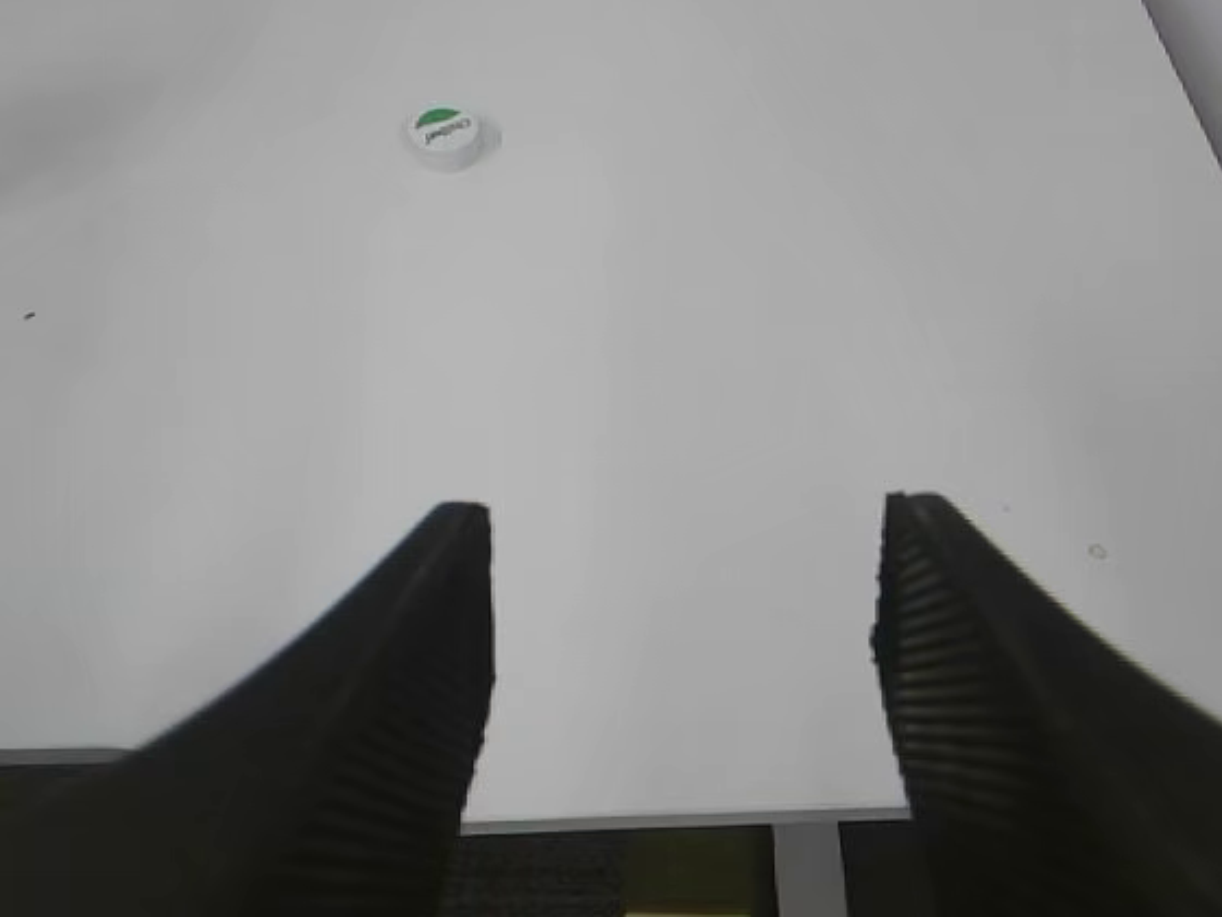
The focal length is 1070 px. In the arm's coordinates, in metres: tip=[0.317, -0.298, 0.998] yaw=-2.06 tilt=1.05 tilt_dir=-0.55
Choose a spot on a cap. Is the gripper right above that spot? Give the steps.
Cap: pixel (452, 132)
Going straight down, the gripper lands at: (599, 909)
Gap right in the picture ≈ -0.076 m
Gap up in the picture ≈ 0.304 m
Picture right, in the arm's axes = (cos(yaw), sin(yaw)) = (cos(-2.06), sin(-2.06)) = (-0.470, -0.883)
Picture up, in the arm's axes = (-sin(yaw), cos(yaw)) = (0.883, -0.470)
Move = gap right * picture right + gap up * picture up = -0.076 * (-0.470, -0.883) + 0.304 * (0.883, -0.470) = (0.304, -0.076) m
Target = tip + move = (0.317, -0.298) + (0.304, -0.076) = (0.621, -0.374) m
Distance to move = sqrt(0.304^2 + (-0.076)^2) = 0.313 m
Lined up (within 0.02 m)? 0.313 >= 0.02, so no
